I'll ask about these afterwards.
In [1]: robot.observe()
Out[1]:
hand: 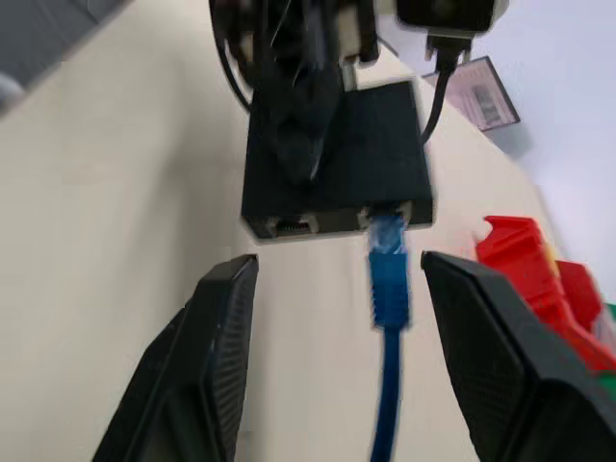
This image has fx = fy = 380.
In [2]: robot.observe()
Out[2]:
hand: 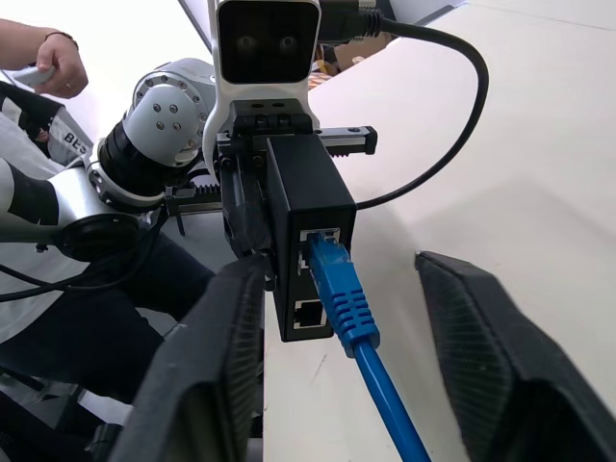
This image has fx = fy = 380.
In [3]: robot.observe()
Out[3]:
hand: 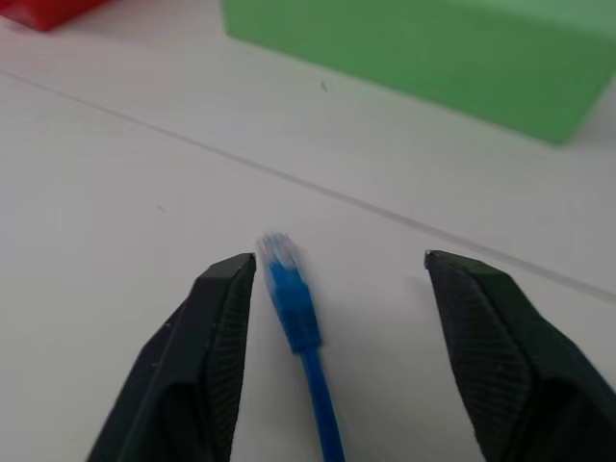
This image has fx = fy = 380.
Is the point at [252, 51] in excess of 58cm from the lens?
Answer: No
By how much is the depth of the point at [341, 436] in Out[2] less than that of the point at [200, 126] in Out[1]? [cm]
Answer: 6.1
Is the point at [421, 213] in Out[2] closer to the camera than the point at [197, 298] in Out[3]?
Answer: No
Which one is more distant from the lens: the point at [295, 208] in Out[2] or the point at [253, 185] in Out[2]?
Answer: point at [253, 185] in Out[2]
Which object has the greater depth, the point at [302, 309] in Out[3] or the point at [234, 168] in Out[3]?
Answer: point at [234, 168] in Out[3]
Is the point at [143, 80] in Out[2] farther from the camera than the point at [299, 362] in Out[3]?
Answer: Yes
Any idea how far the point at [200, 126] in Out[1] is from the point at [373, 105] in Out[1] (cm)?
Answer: 16.6
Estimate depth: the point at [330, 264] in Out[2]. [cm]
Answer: 11.7
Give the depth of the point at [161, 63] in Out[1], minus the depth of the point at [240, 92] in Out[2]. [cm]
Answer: 9.2
